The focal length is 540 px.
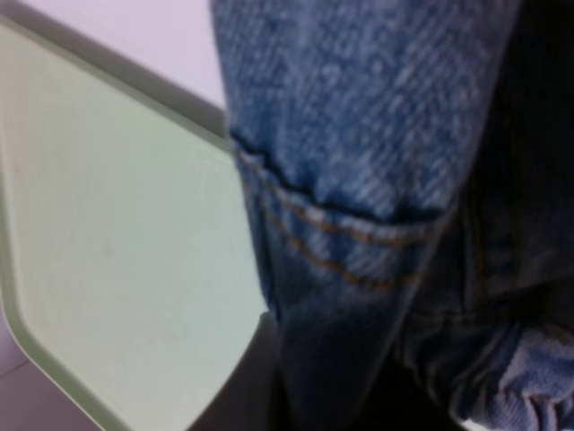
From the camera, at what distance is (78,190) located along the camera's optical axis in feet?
0.99

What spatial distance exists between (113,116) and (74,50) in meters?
0.04

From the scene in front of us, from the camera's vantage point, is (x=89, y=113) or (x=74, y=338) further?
(x=74, y=338)

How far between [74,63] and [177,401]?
19.9 centimetres

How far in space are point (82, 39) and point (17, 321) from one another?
0.26 metres

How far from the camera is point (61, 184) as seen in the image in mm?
310

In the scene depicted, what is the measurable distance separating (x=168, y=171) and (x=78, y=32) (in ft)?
0.24

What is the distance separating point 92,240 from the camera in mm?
312

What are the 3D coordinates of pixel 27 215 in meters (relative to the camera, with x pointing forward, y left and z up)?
(0.349, 0.165, 0.000)

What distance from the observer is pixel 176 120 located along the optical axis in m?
0.23

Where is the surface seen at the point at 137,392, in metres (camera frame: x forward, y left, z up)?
(0.356, 0.097, -0.115)

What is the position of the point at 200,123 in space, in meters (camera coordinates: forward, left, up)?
(0.226, 0.036, 0.038)

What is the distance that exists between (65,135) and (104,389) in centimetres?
19.0

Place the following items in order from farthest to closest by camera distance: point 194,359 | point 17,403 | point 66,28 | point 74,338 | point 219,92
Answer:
point 17,403
point 74,338
point 194,359
point 66,28
point 219,92

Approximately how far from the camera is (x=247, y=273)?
24.3 centimetres

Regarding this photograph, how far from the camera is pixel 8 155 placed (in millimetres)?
333

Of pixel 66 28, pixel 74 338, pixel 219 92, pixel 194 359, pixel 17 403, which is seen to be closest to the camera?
pixel 219 92

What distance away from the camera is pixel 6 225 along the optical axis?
0.37 m

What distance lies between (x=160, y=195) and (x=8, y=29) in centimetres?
12.0

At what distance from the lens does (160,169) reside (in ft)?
0.82

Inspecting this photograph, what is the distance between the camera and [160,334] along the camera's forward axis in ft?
1.02

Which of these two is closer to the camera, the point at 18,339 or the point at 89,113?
the point at 89,113

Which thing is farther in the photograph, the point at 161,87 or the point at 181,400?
the point at 181,400
